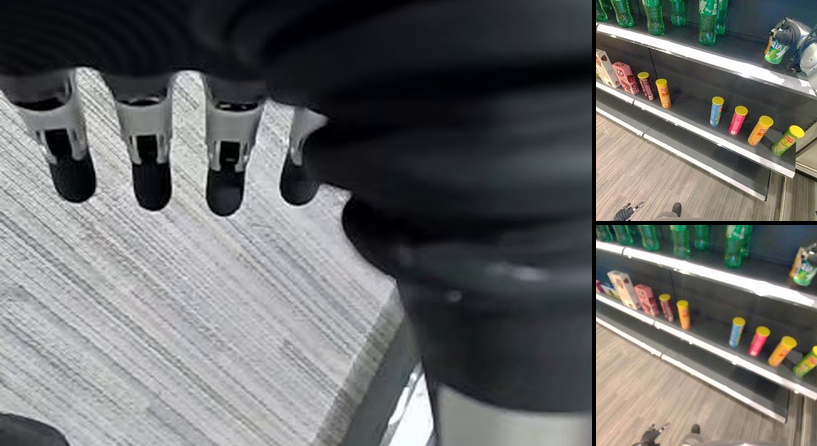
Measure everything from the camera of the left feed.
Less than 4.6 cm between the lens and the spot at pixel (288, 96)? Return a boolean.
false
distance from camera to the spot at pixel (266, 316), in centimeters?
73.1 cm
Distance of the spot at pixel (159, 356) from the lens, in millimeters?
633 mm
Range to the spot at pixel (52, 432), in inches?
20.9 in
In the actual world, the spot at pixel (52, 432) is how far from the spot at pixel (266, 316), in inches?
12.5 in
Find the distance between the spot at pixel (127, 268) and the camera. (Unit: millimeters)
637 mm
